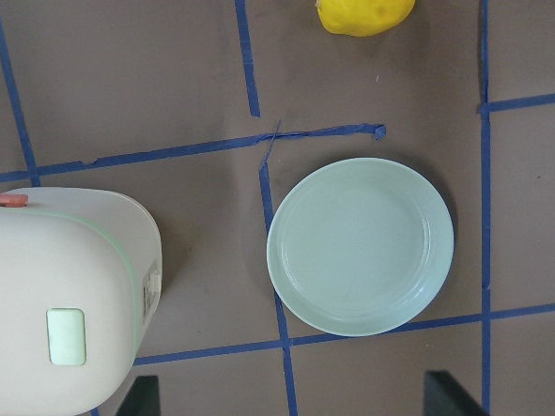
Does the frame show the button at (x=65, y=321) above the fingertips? yes
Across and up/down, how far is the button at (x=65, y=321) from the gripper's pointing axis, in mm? 147 to the left, 23 down
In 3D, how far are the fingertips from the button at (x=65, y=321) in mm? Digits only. 208
